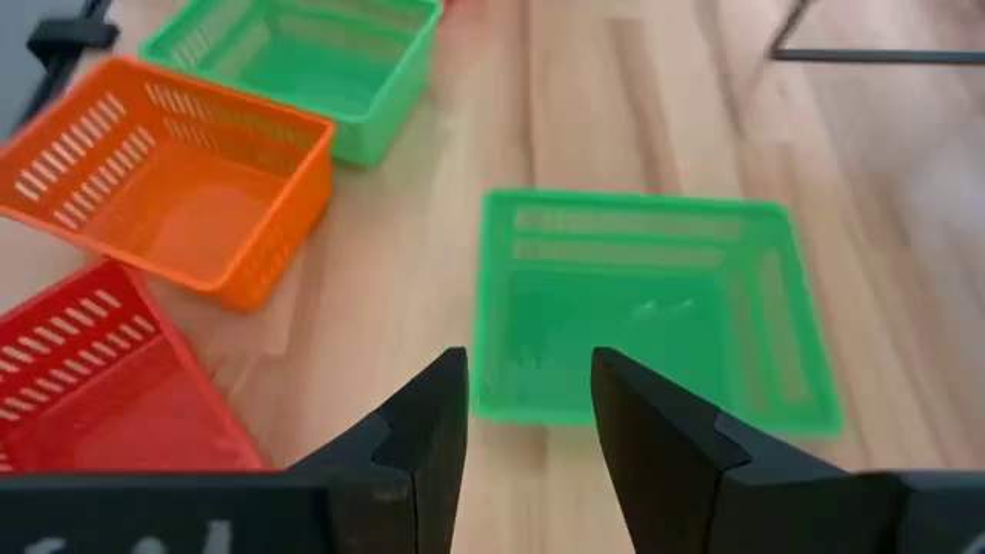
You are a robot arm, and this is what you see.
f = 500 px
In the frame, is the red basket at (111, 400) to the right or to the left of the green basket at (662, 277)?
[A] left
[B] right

[A]

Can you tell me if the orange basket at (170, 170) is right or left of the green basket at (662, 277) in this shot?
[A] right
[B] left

[B]

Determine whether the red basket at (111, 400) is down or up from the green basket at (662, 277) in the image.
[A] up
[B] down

[B]

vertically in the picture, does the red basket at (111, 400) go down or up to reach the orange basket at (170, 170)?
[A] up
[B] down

[A]

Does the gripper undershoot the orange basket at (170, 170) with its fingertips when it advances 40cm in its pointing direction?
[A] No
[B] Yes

[A]

